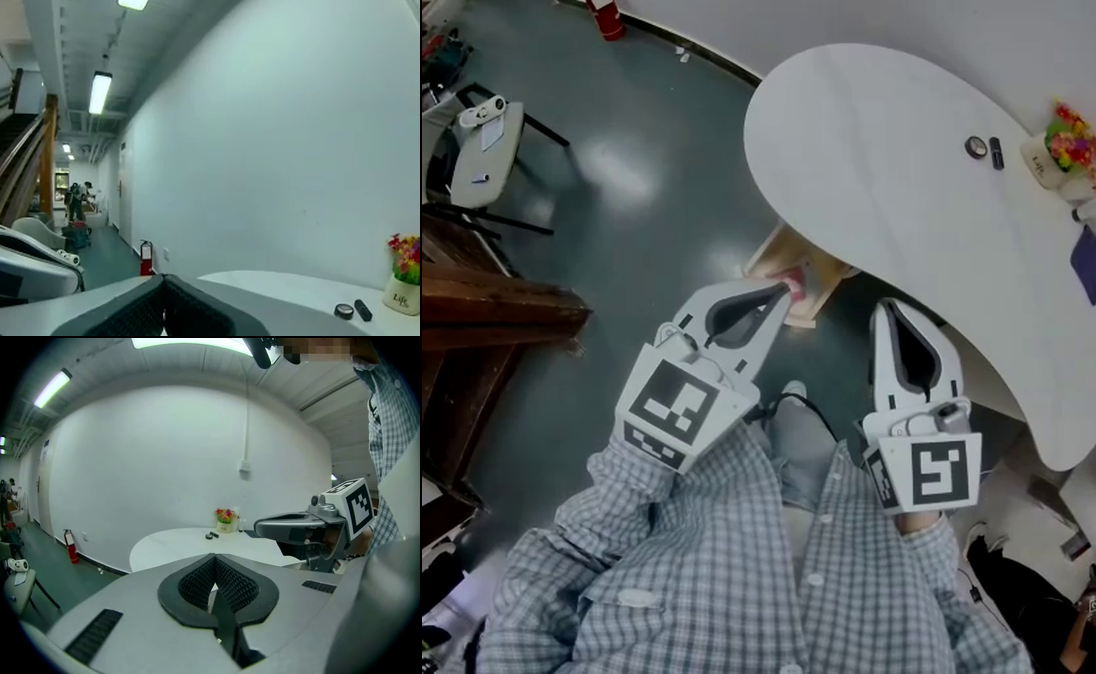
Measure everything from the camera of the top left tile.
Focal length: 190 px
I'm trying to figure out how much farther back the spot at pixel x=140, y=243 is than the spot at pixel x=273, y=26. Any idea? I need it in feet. Roughly 5.1 feet.
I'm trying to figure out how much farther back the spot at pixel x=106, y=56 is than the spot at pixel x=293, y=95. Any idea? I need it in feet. Roughly 4.1 feet.
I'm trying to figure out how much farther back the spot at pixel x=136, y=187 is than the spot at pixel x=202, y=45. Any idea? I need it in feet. Roughly 4.0 feet.
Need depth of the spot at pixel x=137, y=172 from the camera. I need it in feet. Roughly 8.4 feet.
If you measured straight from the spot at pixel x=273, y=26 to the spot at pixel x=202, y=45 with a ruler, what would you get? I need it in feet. Roughly 2.3 feet.
